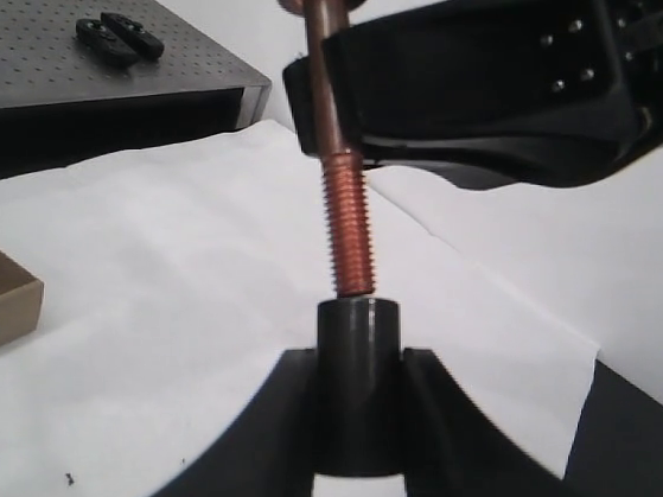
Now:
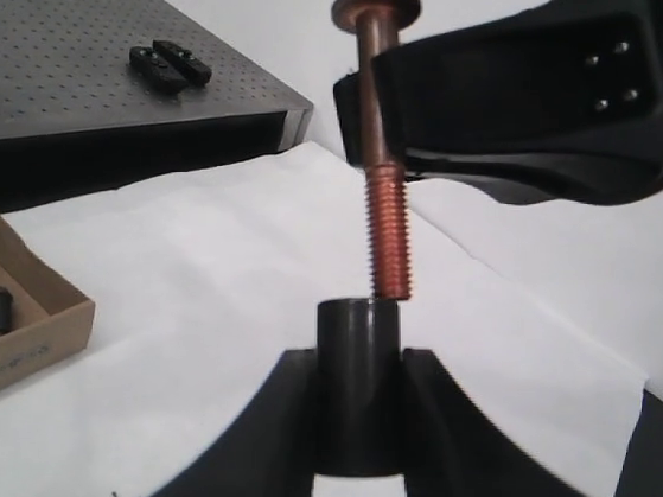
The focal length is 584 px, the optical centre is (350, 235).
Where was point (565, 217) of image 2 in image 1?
[521, 194]
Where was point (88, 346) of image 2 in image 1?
[37, 328]
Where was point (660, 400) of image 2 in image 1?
[609, 368]
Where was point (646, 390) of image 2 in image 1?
[598, 360]
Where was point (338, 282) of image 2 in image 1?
[300, 265]
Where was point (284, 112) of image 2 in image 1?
[241, 88]
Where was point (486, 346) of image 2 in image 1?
[446, 321]
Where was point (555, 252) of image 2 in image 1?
[512, 228]
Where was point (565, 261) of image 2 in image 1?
[521, 237]
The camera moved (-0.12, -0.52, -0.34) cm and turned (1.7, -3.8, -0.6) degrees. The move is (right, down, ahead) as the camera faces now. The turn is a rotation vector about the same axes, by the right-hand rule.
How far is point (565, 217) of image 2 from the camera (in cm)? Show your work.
Same point in image 1: (521, 194)
Lens distortion: small
Corrected for the turn = (521, 194) rotated by (-1.7, 3.8, 0.6) degrees = (564, 213)
Shift in y = 213 - 217 = -4 px, too small to triangulate
Depth: about 73.4 cm
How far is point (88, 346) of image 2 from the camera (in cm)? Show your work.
Same point in image 1: (37, 328)
Lens distortion: small
Corrected for the turn = (37, 328) rotated by (-1.7, 3.8, 0.6) degrees = (83, 340)
Shift in y = 340 - 346 = -6 px, too small to triangulate
Depth: about 46.0 cm
